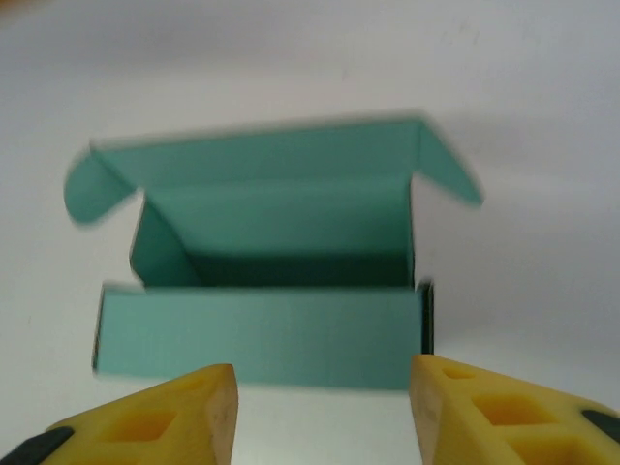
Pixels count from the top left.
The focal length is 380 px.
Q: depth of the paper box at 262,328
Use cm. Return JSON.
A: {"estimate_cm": 15.4}
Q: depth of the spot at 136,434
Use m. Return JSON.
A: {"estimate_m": 0.073}
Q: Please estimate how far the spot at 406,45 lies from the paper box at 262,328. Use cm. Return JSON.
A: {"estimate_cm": 26.9}
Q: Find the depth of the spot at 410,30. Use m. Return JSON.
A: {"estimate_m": 0.315}
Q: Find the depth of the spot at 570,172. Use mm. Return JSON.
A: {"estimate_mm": 251}
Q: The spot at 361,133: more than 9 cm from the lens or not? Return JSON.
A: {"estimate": true}
